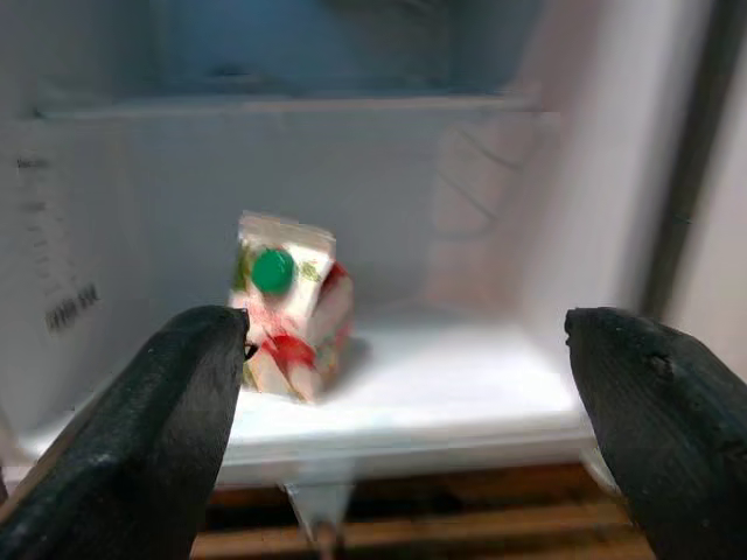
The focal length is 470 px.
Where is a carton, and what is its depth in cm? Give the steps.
Position in the image: (292, 286)
Edge pixels: (279, 395), (301, 225)
Apparent size = √((301 − 279)² + (395 − 225)²) = 171 px
Actual size ≈ 11.7 cm
Distance from the camera = focal length × actual size / apparent size = 470 × 11.7 / 171 = 32.2 cm
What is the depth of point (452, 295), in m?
0.46
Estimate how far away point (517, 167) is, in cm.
38.1
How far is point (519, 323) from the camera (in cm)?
38.7
